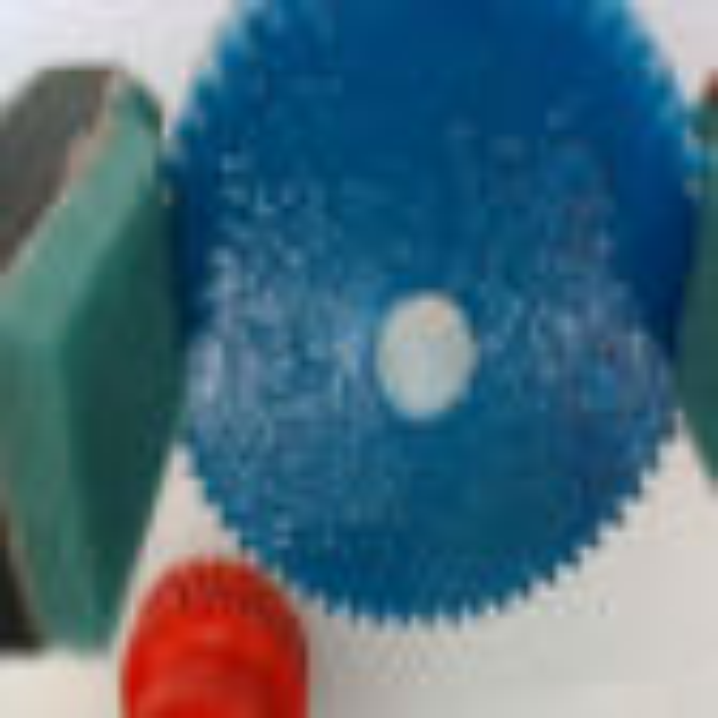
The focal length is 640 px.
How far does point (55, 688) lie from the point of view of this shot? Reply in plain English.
I'd say 28.6cm.
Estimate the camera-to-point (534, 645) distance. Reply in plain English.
It's about 29.0cm away.
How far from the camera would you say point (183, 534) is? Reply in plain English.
Maybe 26.7cm.
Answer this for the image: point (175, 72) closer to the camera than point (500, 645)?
Yes
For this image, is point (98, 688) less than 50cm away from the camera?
Yes
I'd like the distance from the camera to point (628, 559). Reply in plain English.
The depth is 27.8cm.
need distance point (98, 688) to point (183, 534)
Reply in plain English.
Estimated: 10.6cm.
